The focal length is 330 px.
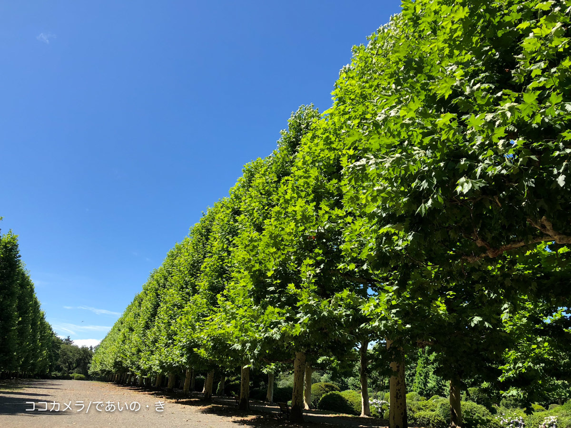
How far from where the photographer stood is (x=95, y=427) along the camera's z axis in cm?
1149

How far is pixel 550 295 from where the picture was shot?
6801 mm

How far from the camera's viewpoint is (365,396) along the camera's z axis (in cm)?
2511

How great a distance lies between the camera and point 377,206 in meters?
5.67

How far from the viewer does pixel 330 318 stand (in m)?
9.63

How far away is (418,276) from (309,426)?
1082cm

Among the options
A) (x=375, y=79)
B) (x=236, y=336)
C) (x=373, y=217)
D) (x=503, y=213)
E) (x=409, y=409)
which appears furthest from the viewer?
(x=409, y=409)

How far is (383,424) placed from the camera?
774 inches

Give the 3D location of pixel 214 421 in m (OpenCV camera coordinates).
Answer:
(-3.23, 9.47, 14.93)

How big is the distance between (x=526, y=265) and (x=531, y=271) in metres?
0.99

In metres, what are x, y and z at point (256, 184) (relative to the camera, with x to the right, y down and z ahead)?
(-1.63, -1.65, 18.17)

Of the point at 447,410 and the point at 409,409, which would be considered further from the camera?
the point at 409,409

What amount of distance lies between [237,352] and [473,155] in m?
13.0

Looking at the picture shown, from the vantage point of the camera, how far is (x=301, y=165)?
1362 cm

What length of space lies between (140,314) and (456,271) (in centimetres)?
4891

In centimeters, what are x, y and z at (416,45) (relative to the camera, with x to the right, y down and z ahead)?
(277, -355, 689)

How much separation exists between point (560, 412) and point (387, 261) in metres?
36.8

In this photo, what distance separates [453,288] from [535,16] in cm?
891

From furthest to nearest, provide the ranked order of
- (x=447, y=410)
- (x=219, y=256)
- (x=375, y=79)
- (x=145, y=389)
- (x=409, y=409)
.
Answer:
(x=145, y=389)
(x=409, y=409)
(x=447, y=410)
(x=219, y=256)
(x=375, y=79)

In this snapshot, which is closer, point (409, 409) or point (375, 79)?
point (375, 79)

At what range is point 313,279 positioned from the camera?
35.0ft

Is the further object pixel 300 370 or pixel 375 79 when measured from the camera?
pixel 300 370

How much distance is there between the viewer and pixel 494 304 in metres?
7.25
